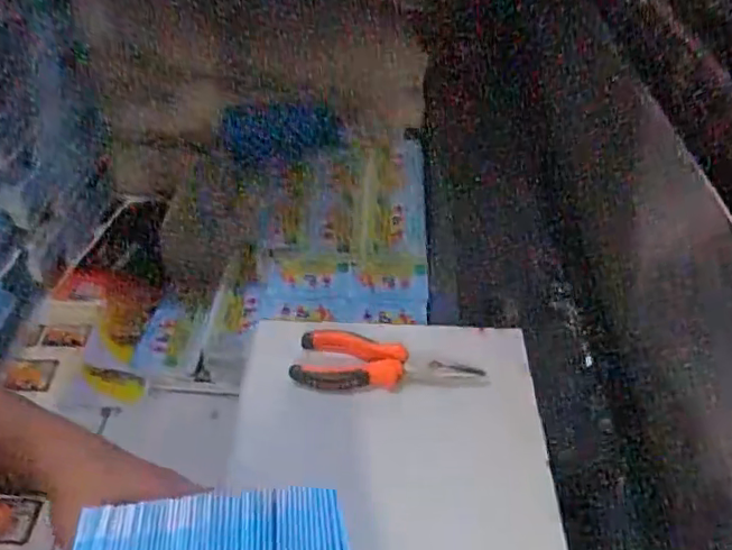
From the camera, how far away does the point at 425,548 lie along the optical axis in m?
0.61

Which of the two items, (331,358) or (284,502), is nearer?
(284,502)

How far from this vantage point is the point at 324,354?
0.58 meters

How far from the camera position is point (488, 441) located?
0.57 metres

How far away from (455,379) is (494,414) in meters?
0.05

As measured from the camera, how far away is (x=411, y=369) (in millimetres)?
560

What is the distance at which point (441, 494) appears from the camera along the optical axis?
59.9cm

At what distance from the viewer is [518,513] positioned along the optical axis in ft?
1.92

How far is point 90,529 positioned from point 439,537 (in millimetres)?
356

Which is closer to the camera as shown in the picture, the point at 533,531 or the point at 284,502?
the point at 284,502

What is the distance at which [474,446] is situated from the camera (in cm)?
57.9

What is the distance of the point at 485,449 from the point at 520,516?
0.233ft

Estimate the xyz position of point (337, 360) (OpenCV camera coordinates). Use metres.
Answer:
(-0.025, 0.076, 0.578)

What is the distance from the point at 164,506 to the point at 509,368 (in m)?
0.31

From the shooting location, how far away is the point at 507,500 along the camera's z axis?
1.925ft

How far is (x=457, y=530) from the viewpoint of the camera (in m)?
0.61

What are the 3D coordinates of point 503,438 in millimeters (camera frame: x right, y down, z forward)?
(120, 143, 570)

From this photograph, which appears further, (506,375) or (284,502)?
(506,375)

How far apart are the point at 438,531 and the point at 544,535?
95 mm

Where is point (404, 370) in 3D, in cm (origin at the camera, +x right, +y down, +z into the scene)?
(3.3, 8.3, 56.2)

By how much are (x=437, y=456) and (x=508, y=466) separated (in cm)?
6.2
